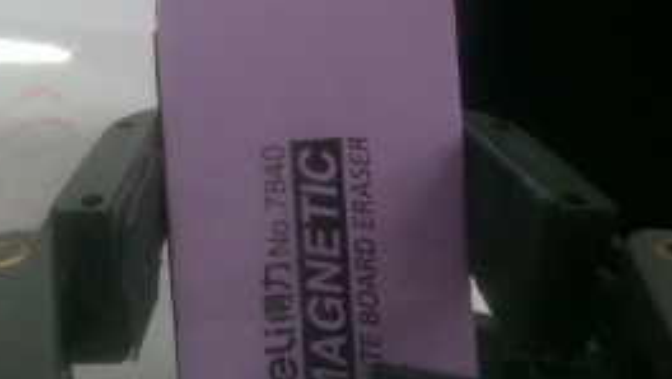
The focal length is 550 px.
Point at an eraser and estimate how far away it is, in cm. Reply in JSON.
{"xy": [309, 34], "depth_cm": 8.4}
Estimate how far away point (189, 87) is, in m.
0.083
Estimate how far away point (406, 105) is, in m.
0.083
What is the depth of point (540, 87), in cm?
99.7
